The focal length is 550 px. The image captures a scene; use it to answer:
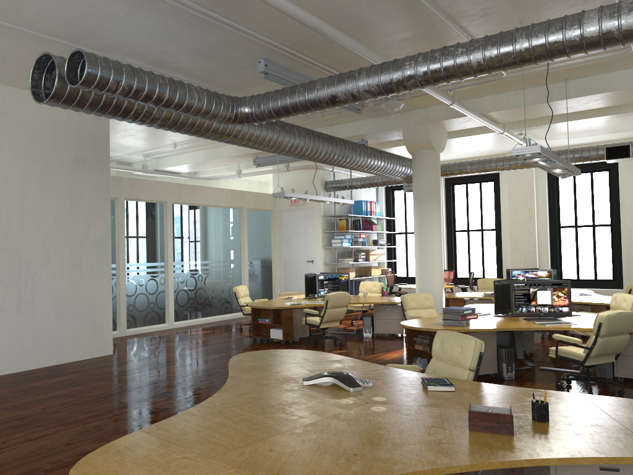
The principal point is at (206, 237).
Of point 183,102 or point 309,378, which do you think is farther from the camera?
point 183,102

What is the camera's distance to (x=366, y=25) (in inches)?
256

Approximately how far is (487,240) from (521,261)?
7.27 metres

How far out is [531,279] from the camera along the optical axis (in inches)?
334

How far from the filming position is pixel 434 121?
10203 mm

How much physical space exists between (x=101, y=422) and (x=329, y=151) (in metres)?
5.90

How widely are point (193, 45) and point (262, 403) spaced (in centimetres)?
487

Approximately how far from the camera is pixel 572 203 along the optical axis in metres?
20.8

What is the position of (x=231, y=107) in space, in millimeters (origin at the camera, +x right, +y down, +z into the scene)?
(295, -1561, 6609)

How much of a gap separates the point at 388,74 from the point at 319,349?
5716 millimetres

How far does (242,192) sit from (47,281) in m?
7.54

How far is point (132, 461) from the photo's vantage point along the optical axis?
276 cm

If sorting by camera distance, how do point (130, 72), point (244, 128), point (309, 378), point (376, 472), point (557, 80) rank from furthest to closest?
point (557, 80)
point (244, 128)
point (130, 72)
point (309, 378)
point (376, 472)

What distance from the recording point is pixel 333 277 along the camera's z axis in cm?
1161

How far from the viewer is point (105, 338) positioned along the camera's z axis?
973 cm

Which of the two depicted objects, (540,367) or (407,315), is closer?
(540,367)

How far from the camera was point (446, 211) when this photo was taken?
55.5 feet

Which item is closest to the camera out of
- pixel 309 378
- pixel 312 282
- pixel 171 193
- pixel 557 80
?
pixel 309 378

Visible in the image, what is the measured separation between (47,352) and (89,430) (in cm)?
355

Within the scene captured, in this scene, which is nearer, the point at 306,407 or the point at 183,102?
the point at 306,407

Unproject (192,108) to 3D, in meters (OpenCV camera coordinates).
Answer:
(-0.16, -1.46, 6.20)

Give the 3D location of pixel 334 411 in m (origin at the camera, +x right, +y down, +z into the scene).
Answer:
(0.82, 1.13, 3.55)

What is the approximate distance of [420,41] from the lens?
702cm
